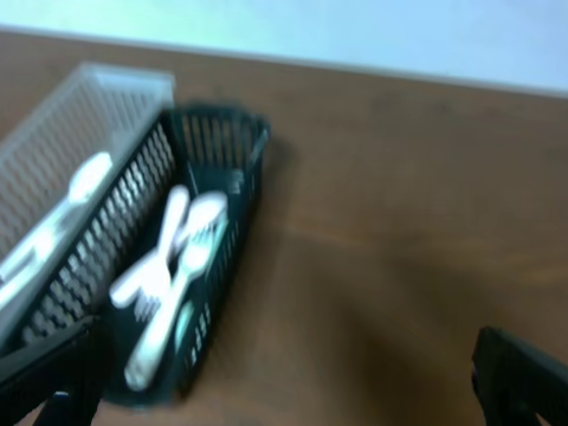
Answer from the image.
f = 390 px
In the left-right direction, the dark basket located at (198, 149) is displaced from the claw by 112 mm left.
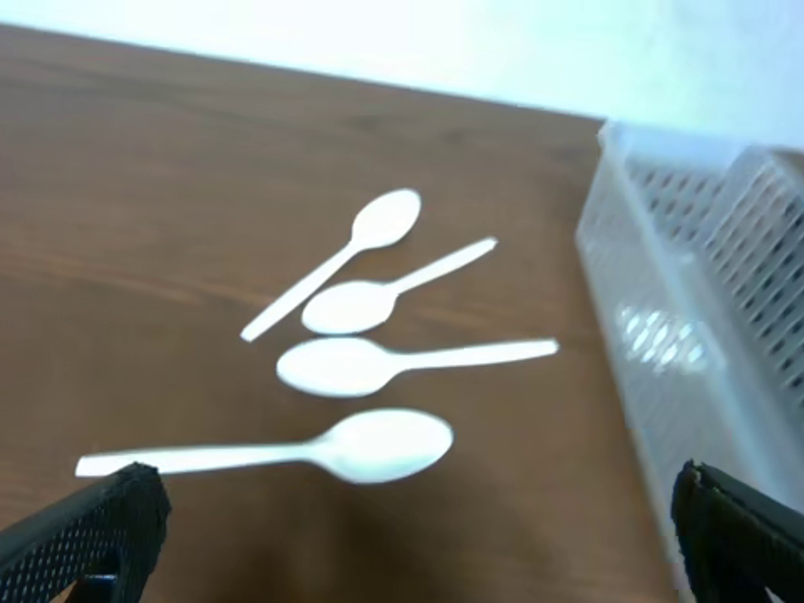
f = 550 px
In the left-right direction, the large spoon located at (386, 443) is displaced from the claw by 13 mm left.
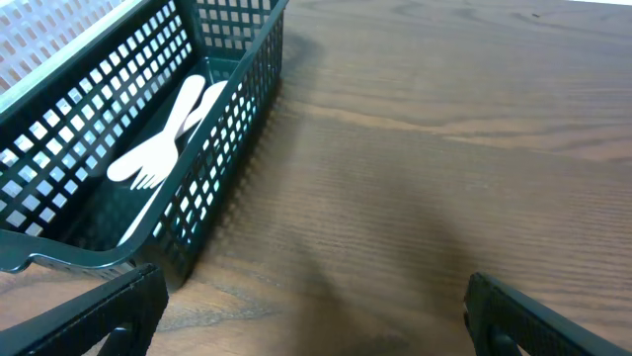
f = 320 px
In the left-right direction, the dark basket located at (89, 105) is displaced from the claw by 171 mm left.
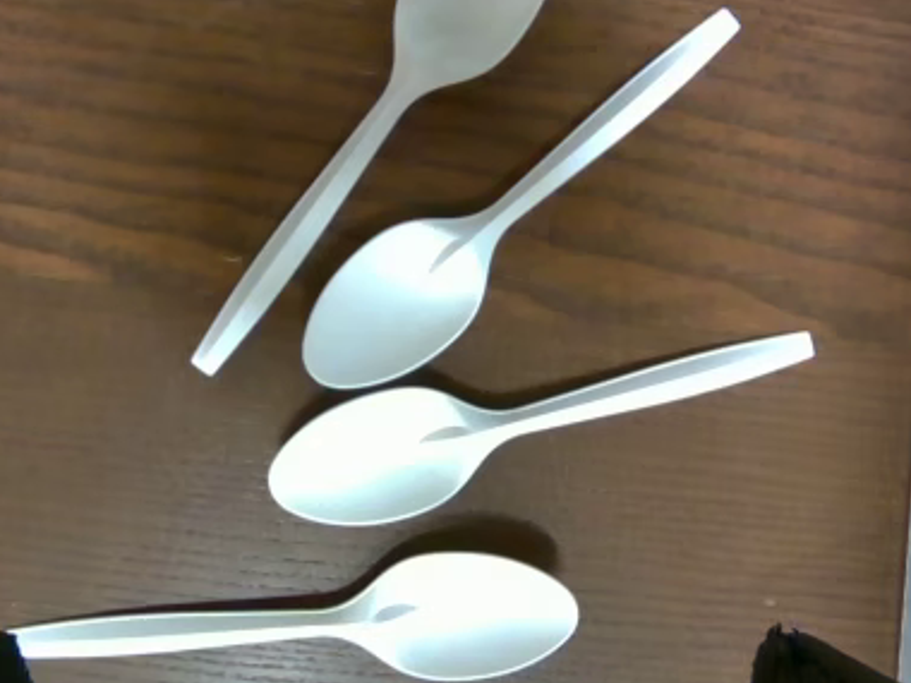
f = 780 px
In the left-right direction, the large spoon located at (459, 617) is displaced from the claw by 22 mm right.
